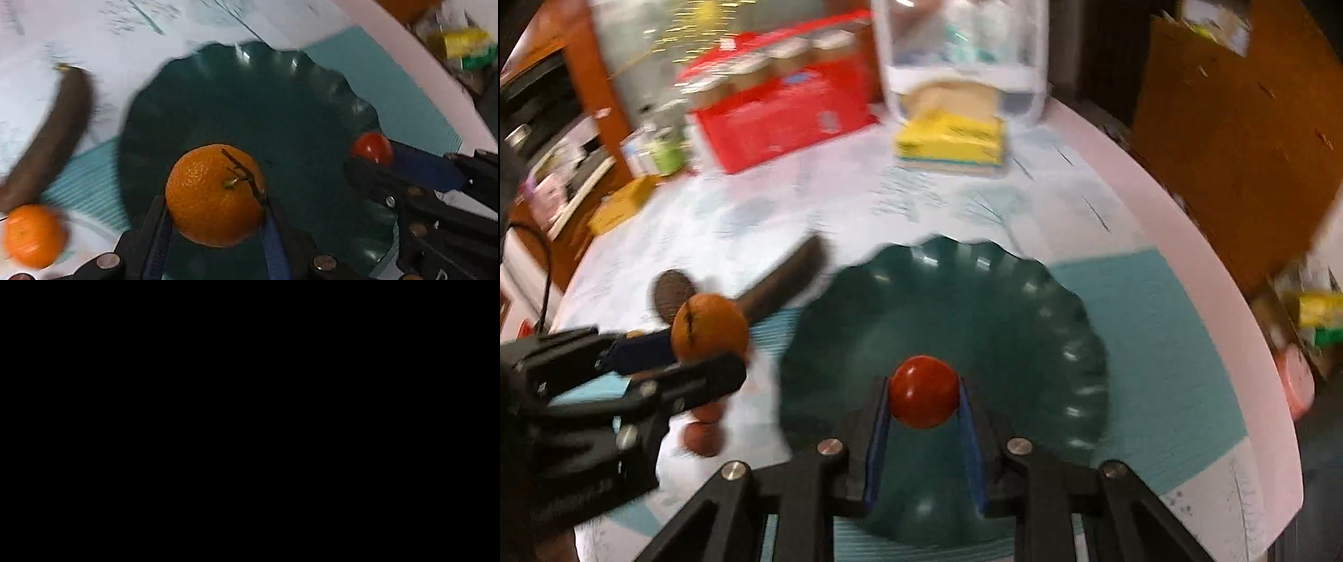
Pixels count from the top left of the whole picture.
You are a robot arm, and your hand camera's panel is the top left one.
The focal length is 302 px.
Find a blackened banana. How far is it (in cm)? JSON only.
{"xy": [50, 141], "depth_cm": 19.7}
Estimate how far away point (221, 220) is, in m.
0.10
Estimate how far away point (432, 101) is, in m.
0.33
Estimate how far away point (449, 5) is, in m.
1.17
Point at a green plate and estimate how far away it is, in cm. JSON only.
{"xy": [262, 101], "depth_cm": 27.4}
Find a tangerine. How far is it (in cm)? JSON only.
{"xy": [216, 195], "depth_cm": 9.8}
